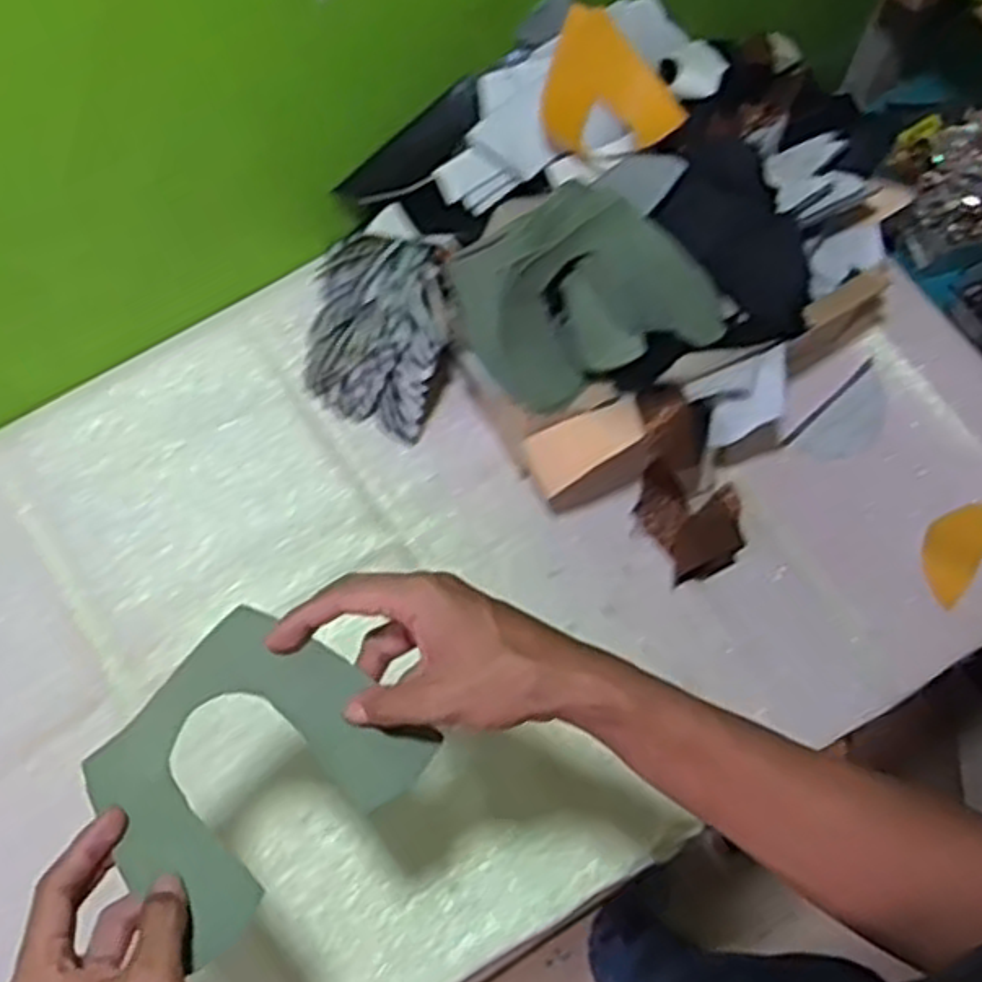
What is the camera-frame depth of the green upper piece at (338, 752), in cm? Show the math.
Opposite edges: (121, 878), (359, 669)
True span across the view ≈ 15.8 cm
Span in pixels = sqrt((359 - 121)^2 + (878 - 669)^2) = 317 px
Focal length ≈ 1020 px
Distance from the camera = focal length * true span / span in pixels = 1020 * 15.8 / 317 = 50.8 cm
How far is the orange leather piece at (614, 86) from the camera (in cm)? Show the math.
Opposite edges: (582, 3), (582, 155)
True span across the view ≈ 11.7 cm
Span in pixels = 155 - 3 = 152 px
Distance from the camera = focal length * true span / span in pixels = 1020 * 11.7 / 152 = 78.5 cm
